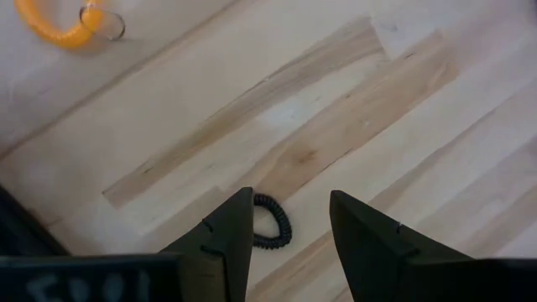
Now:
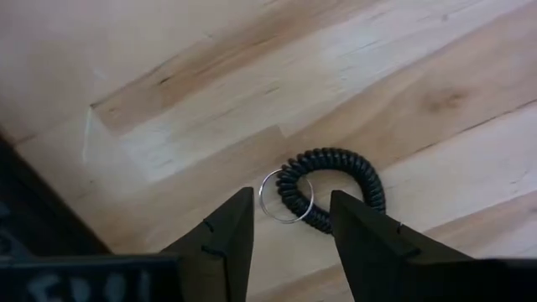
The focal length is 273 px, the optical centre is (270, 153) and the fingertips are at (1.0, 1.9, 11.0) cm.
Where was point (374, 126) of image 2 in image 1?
[271, 177]
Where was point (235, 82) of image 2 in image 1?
[189, 165]
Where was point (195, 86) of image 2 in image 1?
[166, 171]
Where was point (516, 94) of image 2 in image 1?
[341, 146]
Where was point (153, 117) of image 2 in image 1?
[141, 193]
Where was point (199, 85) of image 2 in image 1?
[168, 170]
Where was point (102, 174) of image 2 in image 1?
[108, 236]
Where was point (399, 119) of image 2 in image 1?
[284, 171]
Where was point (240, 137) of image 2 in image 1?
[195, 197]
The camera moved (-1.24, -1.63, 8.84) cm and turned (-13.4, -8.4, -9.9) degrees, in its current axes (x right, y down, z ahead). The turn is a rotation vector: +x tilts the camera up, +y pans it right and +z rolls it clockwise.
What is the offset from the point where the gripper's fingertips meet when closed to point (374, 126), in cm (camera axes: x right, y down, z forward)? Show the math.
Same point in image 1: (271, 177)
Lens distortion: small
Corrected for the turn = (271, 177) rotated by (13.4, 8.4, 9.9) degrees = (313, 116)
Shift in x = 313 − 374 = -61 px
Pixels from centre = 313 − 270 = 43 px
Depth = (focal length × move right − pixels from centre × move ahead) ÷ shift = (273 × (-1.24) − 43 × 8.84) ÷ (-61) = (-338.52 − 380.12) ÷ (-61) = -718.64 ÷ (-61) = 11.8 cm
Right of the camera = (x − centre x) × depth ÷ focal length = (374 − 270) × 11.8 ÷ 273 = 4.5 cm
Down from the camera = (y − centre y) × depth ÷ focal length = (126 − 153) × 11.8 ÷ 273 = -1.2 cm
Offset = (right, down, depth) − fingertips = (4.5, -1.2, 11.8) − (1.0, 1.9, 11.0) = (3.5, -3.1, 0.8) cm
If I closed now, would that point be between the fingertips? no
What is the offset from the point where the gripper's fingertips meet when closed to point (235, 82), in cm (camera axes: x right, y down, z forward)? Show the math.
Same point in image 1: (189, 165)
Lens distortion: small
Corrected for the turn = (189, 165) rotated by (13.4, 8.4, 9.9) degrees = (234, 91)
Shift in y = 91 − 82 = 9 px, too small to triangulate
Depth by eye ≈ 11.0 cm
Right of the camera = (x − centre x) × depth ÷ focal length = (235 − 270) × 11.0 ÷ 273 = -1.4 cm
Down from the camera = (y − centre y) × depth ÷ focal length = (82 − 153) × 11.0 ÷ 273 = -2.9 cm
Offset = (right, down, depth) − fingertips = (-1.4, -2.9, 11.0) − (1.0, 1.9, 11.0) = (-2.4, -4.8, 0.0) cm
If I closed now, would that point be between the fingertips? no
